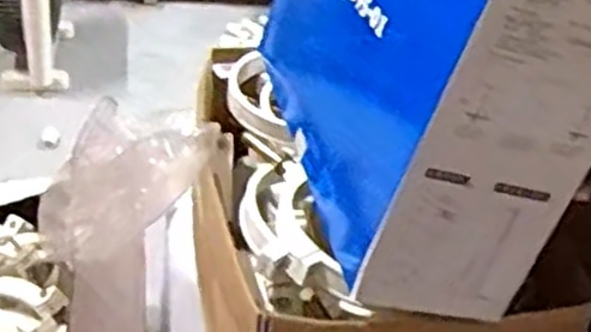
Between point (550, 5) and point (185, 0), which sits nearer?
point (550, 5)

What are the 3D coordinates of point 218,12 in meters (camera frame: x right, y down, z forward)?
(-0.189, -0.377, 2.135)

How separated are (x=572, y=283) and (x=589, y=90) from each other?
7.29 inches

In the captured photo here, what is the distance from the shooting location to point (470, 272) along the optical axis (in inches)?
25.91

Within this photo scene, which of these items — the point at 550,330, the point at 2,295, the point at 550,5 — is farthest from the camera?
the point at 2,295

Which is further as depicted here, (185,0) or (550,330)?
(185,0)

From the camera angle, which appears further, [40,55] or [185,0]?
[185,0]

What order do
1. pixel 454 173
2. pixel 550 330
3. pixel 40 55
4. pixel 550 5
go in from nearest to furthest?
pixel 550 5
pixel 454 173
pixel 550 330
pixel 40 55

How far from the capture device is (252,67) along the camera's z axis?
979mm

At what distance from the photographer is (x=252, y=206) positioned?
80.2 centimetres

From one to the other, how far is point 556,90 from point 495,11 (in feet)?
0.261

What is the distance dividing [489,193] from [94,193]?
1.274 ft

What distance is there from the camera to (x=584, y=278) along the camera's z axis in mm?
705

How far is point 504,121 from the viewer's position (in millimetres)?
590

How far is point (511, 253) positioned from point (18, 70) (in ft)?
4.396

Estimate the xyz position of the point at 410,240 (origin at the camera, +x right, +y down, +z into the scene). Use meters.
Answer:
(0.081, 0.052, 0.628)

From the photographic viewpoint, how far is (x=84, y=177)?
865 millimetres

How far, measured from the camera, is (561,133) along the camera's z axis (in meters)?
0.606

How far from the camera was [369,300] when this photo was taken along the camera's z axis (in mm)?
651

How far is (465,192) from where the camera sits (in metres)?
0.617

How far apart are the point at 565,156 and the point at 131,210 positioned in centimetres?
35.9

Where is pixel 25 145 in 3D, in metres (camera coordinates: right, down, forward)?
(-0.525, -0.039, 1.681)

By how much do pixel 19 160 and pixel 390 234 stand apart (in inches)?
46.82
